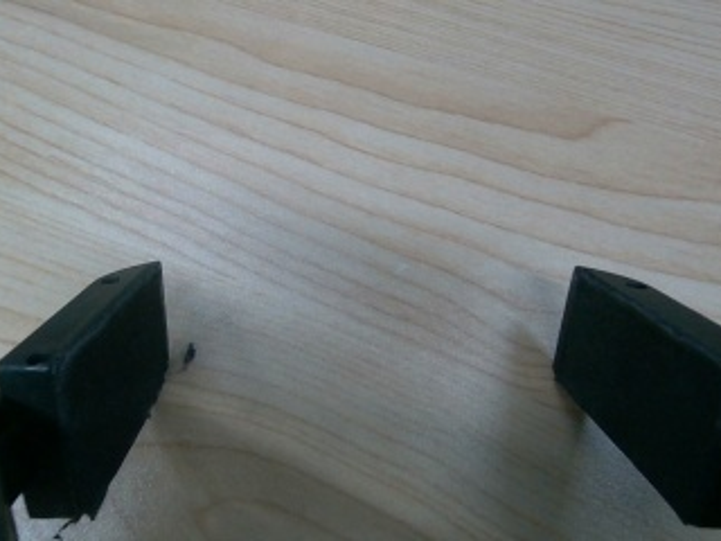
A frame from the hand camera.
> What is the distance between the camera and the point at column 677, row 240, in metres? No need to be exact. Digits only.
0.13
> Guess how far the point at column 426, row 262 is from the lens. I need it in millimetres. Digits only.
119
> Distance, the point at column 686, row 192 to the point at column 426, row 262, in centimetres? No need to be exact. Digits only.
7
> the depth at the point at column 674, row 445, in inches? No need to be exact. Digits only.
3
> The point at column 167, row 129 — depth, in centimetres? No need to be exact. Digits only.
13
